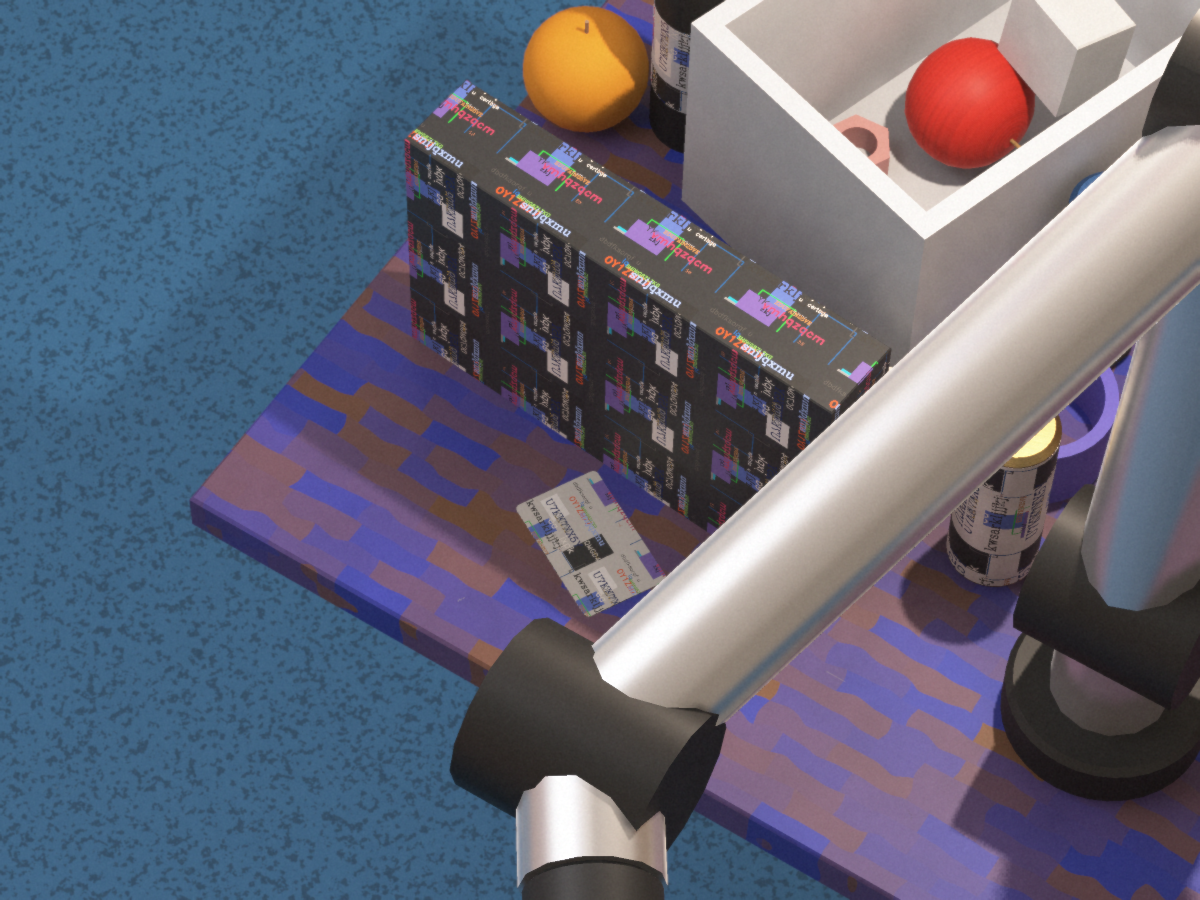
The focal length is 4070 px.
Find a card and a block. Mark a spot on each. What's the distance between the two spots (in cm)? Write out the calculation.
Card: pixel (591, 543), depth ≈ 235.5 cm
Block: pixel (1066, 48), depth ≈ 239.6 cm
Difference in the image plane ≈ 40.3 cm
Depth difference = 239.6 - 235.5 = 4.1 cm
Distance = √(difference in the image plane² + depth difference²) = √(40.3² + 4.1²) = 40.5 cm
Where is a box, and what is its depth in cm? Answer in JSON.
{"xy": [617, 313], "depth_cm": 225.2}
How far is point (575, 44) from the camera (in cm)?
246.9
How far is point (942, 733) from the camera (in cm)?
229.1
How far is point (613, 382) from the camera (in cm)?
231.0
